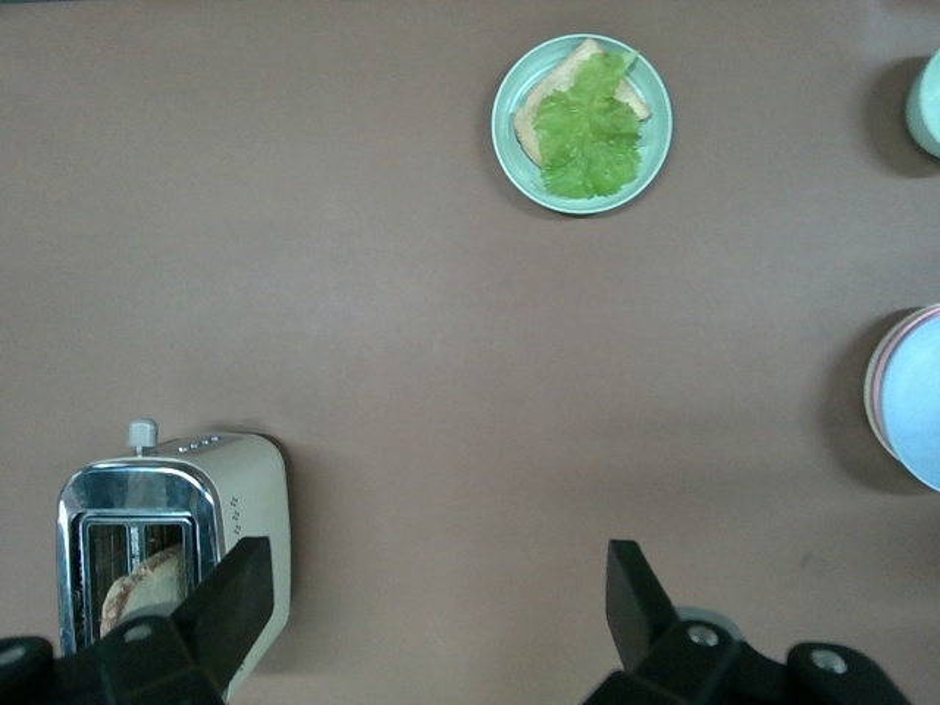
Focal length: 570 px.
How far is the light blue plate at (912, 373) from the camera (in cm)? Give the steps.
True span: about 15.4 cm
Opposite edges: (910, 331), (910, 472)
Apparent span = 472 - 331 = 141 px
Depth = focal length * true span / apparent span = 570 * 15.4 / 141 = 62.3 cm
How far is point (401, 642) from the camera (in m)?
0.68
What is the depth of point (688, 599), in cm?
66.2
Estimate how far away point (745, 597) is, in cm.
65.9
